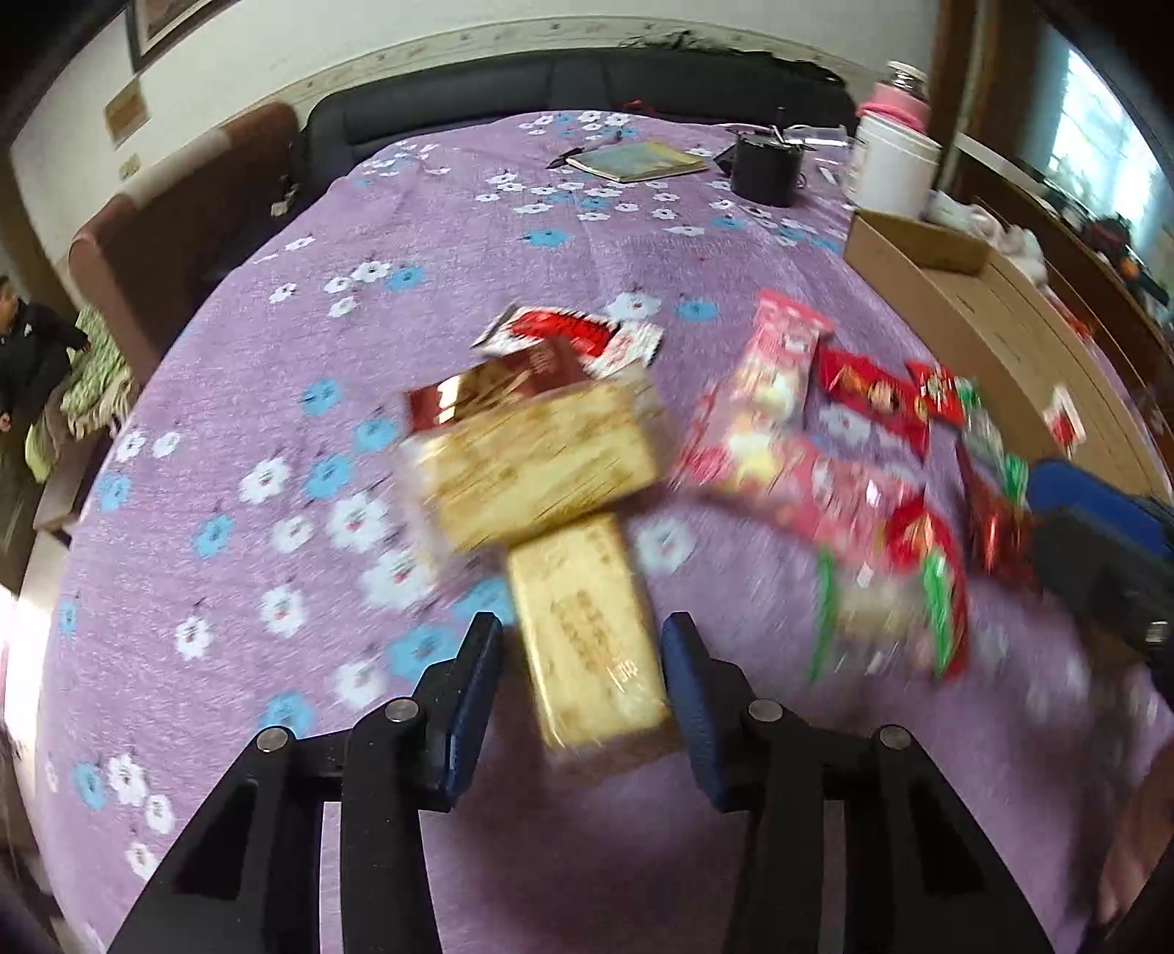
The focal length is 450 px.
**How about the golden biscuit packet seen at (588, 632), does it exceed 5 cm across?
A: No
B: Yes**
A

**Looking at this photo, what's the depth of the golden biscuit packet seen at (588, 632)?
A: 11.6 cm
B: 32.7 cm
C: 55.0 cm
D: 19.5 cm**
A

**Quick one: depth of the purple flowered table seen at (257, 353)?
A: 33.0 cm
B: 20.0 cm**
B

